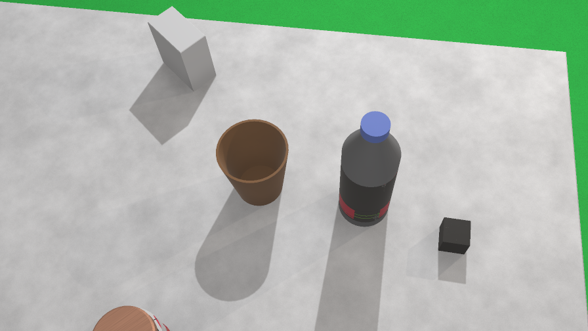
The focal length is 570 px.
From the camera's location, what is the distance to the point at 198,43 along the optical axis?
77.1cm

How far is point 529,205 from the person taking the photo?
72.9 centimetres

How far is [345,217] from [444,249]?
0.423 ft

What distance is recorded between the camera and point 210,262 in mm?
713

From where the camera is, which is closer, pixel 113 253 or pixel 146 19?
pixel 113 253

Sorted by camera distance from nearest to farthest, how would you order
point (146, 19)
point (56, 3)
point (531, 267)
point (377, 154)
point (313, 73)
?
point (377, 154)
point (531, 267)
point (313, 73)
point (146, 19)
point (56, 3)

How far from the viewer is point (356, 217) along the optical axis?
0.703 metres

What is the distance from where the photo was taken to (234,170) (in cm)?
73.8

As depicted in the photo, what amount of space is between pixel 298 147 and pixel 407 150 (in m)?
0.149

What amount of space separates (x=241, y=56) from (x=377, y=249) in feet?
1.194

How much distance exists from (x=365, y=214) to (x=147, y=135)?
0.334 m

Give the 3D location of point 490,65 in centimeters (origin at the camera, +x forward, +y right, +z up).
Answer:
(83.5, 29.0, 14.8)

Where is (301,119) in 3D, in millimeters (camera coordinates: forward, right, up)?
(805, 11, 65)

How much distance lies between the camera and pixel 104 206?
0.756 metres

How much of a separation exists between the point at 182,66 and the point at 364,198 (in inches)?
12.94

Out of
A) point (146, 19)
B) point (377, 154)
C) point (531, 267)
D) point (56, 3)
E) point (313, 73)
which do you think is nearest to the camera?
point (377, 154)

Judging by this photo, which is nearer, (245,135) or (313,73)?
(245,135)

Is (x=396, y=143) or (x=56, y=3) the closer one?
(x=396, y=143)

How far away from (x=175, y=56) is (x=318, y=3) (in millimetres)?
1216

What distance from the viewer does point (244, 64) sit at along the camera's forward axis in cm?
85.7

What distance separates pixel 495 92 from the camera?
0.812 m

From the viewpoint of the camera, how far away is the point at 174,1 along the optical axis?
194.4 cm

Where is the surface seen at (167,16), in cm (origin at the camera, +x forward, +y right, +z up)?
(78.9, -17.7, 20.9)
